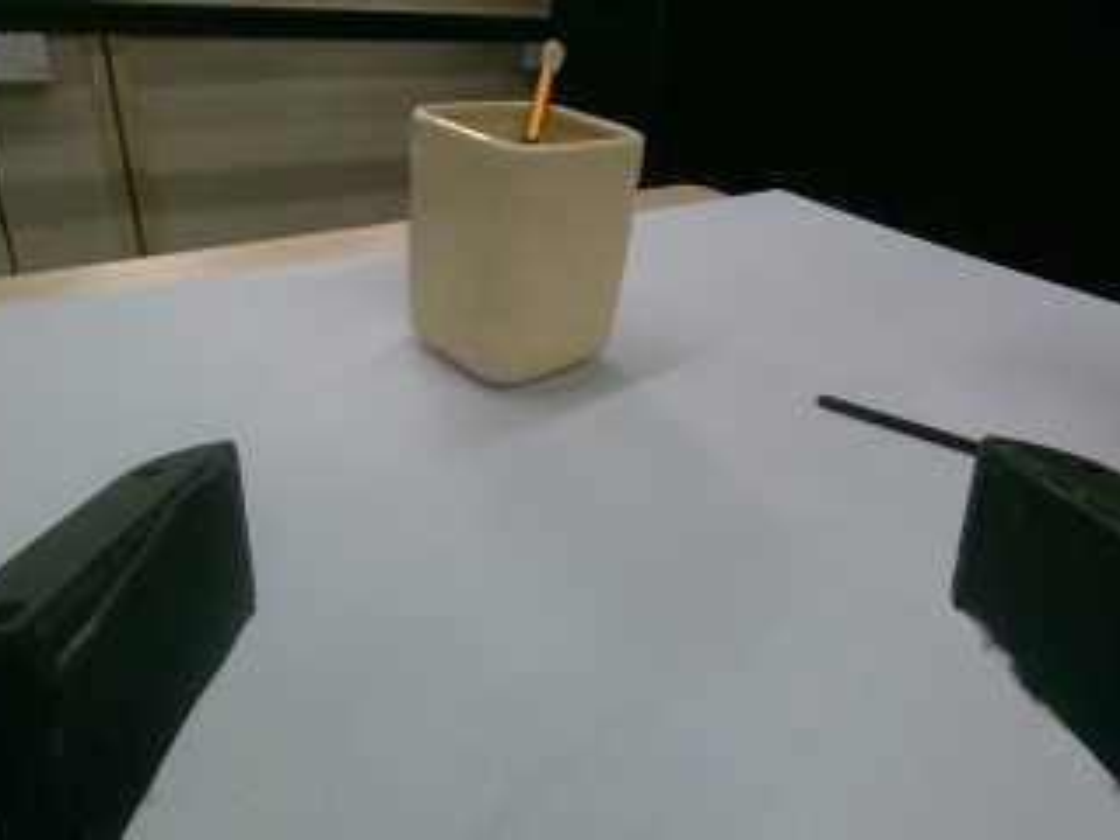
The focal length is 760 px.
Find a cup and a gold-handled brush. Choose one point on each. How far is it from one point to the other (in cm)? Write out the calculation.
Cup: pixel (523, 204), depth ≈ 29.7 cm
Gold-handled brush: pixel (554, 54), depth ≈ 36.1 cm
Offset across the image ≈ 9.2 cm
Depth offset = 36.1 - 29.7 = 6.4 cm
Distance = √(offset across the image² + depth offset²) = √(9.2² + 6.4²) = 11.2 cm
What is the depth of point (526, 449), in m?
0.309
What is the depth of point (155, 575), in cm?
6.7
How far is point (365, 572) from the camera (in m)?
0.242
